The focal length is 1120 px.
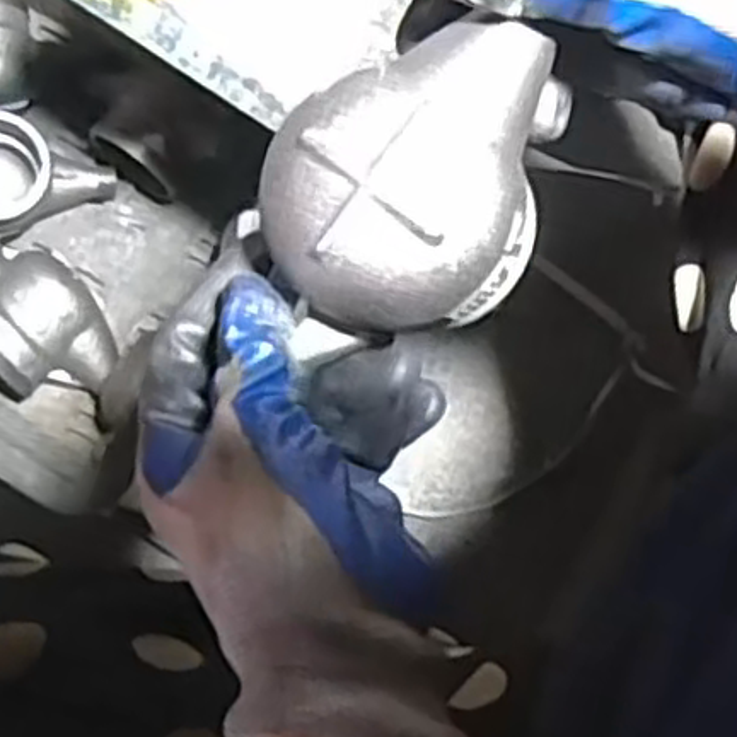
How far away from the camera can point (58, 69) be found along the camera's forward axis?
85.2 centimetres

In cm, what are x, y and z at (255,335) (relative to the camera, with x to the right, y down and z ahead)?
(-3.4, -1.1, 33.4)

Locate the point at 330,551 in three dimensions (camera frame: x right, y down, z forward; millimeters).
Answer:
(-10, 47, 298)

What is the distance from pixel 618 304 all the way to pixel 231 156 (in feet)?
1.012

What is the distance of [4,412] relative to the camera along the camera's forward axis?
0.806m

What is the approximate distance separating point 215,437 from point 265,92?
0.325 m

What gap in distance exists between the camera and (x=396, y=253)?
32.5 centimetres

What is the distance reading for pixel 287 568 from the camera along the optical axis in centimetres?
29.5

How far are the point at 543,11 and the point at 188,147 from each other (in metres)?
0.530

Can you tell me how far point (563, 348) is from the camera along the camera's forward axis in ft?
2.670

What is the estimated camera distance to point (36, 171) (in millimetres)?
814

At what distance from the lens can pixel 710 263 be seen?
485 mm

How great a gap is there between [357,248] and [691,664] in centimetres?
14.4

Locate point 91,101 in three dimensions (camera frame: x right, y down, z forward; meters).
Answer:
(-0.220, -0.213, 0.875)

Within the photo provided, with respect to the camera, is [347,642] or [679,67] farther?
[679,67]

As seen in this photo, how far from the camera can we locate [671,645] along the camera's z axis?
0.276m

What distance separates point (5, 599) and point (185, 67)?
1.022ft

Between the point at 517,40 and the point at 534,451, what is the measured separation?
1.633ft

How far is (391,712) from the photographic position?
29.3cm
